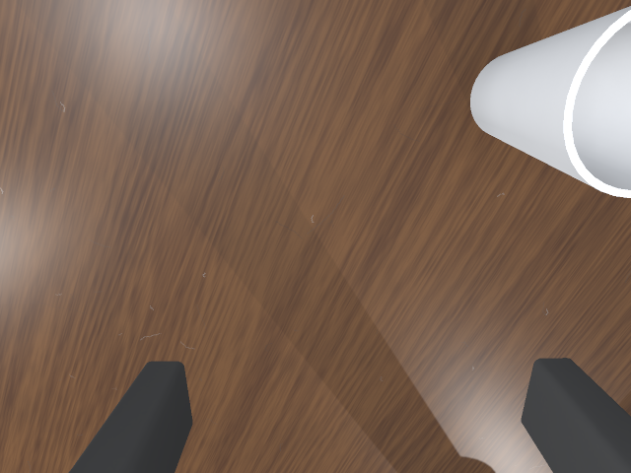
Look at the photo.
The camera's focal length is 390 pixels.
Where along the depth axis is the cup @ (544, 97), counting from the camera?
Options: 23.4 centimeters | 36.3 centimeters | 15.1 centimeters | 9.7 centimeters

15.1 centimeters

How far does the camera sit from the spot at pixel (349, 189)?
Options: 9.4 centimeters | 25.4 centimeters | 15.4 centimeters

25.4 centimeters

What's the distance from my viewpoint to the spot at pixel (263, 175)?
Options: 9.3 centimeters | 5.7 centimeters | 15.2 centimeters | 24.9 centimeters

24.9 centimeters

